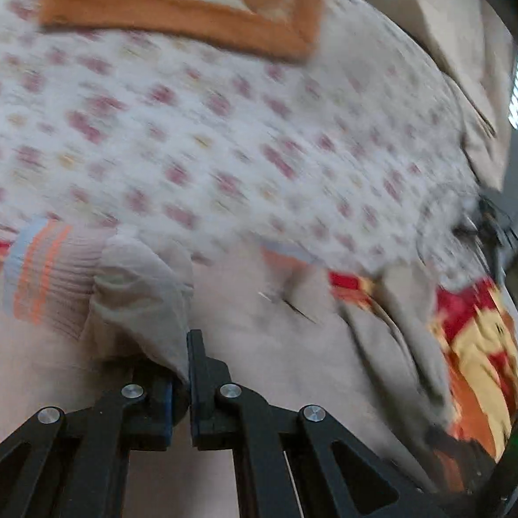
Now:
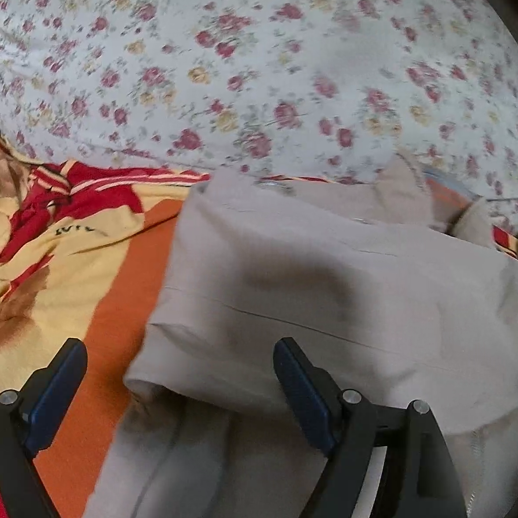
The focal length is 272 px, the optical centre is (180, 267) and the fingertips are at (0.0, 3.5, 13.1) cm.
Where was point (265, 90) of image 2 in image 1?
[123, 177]
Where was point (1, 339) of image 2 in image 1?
out of view
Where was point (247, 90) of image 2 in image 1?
[106, 178]
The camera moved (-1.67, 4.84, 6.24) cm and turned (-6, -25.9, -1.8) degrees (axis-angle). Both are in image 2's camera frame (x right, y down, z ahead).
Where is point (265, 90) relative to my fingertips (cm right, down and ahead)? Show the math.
Match in image 1: (123, 177)
Lens distortion: too large to triangulate
Depth ≈ 23.6 cm
Right of the camera ≈ 9.2 cm
Down from the camera ≈ -19.0 cm
From the fingertips = (right, down, depth) − fingertips = (9.2, -19.0, 23.6) − (0.0, 3.5, 13.1) = (9.2, -22.5, 10.5) cm
Would the fingertips close on that exact spot? no
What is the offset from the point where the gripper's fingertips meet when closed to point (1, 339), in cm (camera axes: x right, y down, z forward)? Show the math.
Match in image 1: out of view, so can't triangulate
Depth ≈ 17.8 cm
Right of the camera ≈ -14.3 cm
Down from the camera ≈ 5.7 cm
From the fingertips = (right, down, depth) − fingertips = (-14.3, 5.7, 17.8) − (0.0, 3.5, 13.1) = (-14.3, 2.2, 4.7) cm
Would the fingertips close on that exact spot? no
